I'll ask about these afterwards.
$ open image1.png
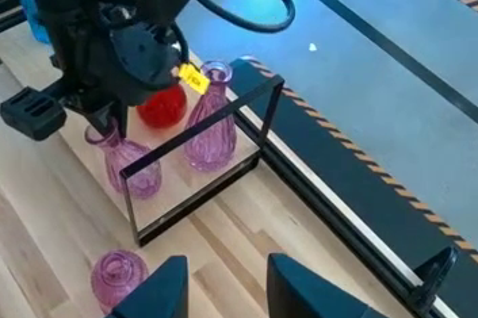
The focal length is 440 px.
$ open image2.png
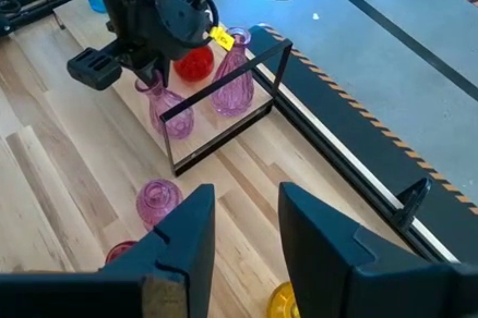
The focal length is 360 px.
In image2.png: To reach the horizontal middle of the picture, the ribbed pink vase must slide right.
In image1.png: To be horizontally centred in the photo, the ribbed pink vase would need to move right.
